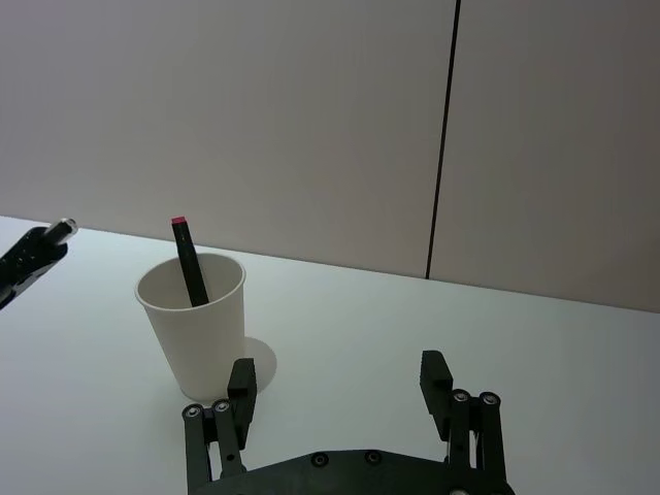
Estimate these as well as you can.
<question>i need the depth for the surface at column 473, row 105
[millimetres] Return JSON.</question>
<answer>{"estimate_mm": 413}</answer>
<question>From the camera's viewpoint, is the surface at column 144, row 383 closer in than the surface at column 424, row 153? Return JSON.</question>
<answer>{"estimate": true}</answer>
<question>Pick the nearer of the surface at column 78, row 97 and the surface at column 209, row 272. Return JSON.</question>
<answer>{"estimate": "surface at column 209, row 272"}</answer>
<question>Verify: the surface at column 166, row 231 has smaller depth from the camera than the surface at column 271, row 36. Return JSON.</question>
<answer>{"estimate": false}</answer>
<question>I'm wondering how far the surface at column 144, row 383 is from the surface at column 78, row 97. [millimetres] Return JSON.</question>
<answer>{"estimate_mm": 405}</answer>
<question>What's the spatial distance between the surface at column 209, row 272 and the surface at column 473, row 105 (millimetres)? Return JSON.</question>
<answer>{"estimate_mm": 311}</answer>
